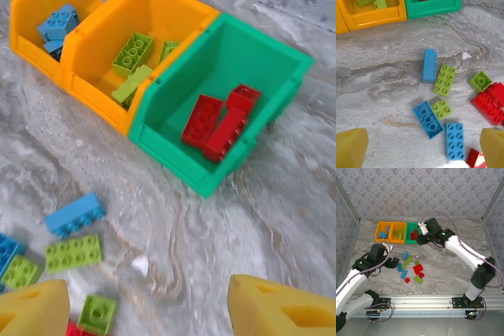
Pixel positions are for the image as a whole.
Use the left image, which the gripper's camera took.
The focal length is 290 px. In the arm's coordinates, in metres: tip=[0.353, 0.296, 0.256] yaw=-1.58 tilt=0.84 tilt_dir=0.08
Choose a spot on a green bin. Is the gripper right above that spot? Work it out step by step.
Green bin: pixel (167, 158)
Going straight down, the gripper lands at: (170, 297)
Gap right in the image ≈ 0.005 m
Gap up in the image ≈ 0.146 m
Image right, in the arm's axes = (cos(yaw), sin(yaw)) = (cos(-1.58), sin(-1.58)) = (-0.009, -1.000)
Image up, in the arm's axes = (-sin(yaw), cos(yaw)) = (1.000, -0.009)
Move = gap right × image right + gap up × image up = 0.005 × (-0.009, -1.000) + 0.146 × (1.000, -0.009) = (0.146, -0.006) m
New position = tip + move = (0.353, 0.296) + (0.146, -0.006) = (0.499, 0.290) m
Distance to move = √(0.146² + (-0.006)²) = 0.146 m
Lined up (within 0.02 m)? 0.146 ≥ 0.02, so no
